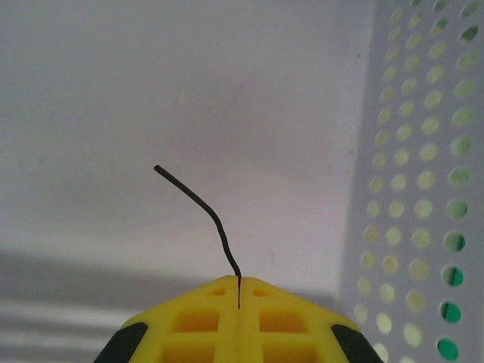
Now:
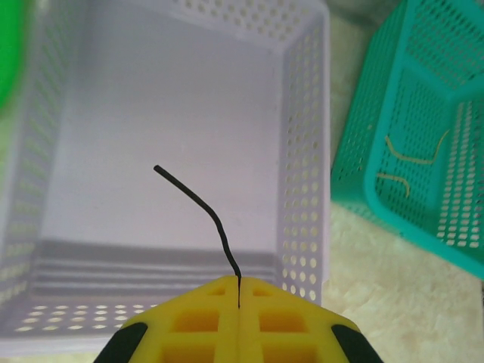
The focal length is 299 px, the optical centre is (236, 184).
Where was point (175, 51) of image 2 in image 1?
[144, 123]
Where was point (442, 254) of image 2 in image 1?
out of view
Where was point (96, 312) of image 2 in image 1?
out of view
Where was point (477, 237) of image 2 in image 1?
out of view
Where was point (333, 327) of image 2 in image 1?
on the gripper
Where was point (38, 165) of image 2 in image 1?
out of view
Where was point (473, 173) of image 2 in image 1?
out of view
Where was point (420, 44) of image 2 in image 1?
out of view
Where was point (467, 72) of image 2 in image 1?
out of view
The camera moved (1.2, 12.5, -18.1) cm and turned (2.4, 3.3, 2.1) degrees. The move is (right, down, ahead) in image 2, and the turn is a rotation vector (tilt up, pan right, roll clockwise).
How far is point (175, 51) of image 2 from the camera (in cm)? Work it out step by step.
In image 1: (144, 123)
Lens distortion: small
Without the rotation = (144, 123) rotated by (-2.4, -3.3, -2.1) degrees = (124, 139)
Shift in y = 139 − 51 = 88 px
Pixels from centre = 139 − 184 = -45 px
Depth = (focal length × move down − pixels from centre × move ahead) / shift = (299 × 12.5 − (-45) × (-18.1)) / 88 = (3737.5 − 814.5) / 88 = 2923 / 88 = 33.2 cm
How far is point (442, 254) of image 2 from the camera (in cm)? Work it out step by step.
In image 1: out of view, so can't triangulate
Estimated depth ≈ 30.1 cm
